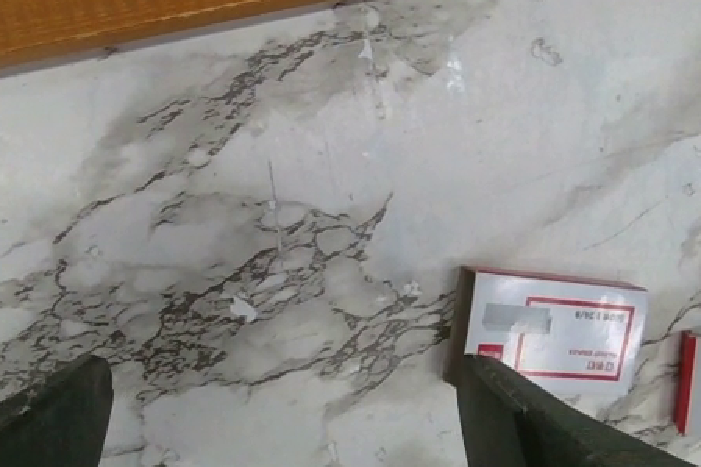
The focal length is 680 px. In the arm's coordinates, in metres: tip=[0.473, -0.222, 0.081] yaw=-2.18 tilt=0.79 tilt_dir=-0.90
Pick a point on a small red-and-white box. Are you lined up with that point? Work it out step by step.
Small red-and-white box: pixel (555, 324)
Spot straight below the gripper: (239, 321)
Error right in the picture ≈ 0.105 m
Error up in the picture ≈ -0.005 m
Picture right, in the arm's axes = (cos(yaw), sin(yaw)) = (cos(-2.18), sin(-2.18)) = (-0.572, -0.820)
Picture up, in the arm's axes = (-sin(yaw), cos(yaw)) = (0.820, -0.572)
Move = error right × picture right + error up × picture up = 0.105 × (-0.572, -0.820) + (-0.005) × (0.820, -0.572) = (-0.064, -0.083) m
Goal = tip + move = (0.473, -0.222) + (-0.064, -0.083) = (0.409, -0.305) m
Length of the move = √((-0.064)² + (-0.083)²) = 0.105 m
Lined up (within 0.02 m)? 0.105 ≥ 0.02, so no
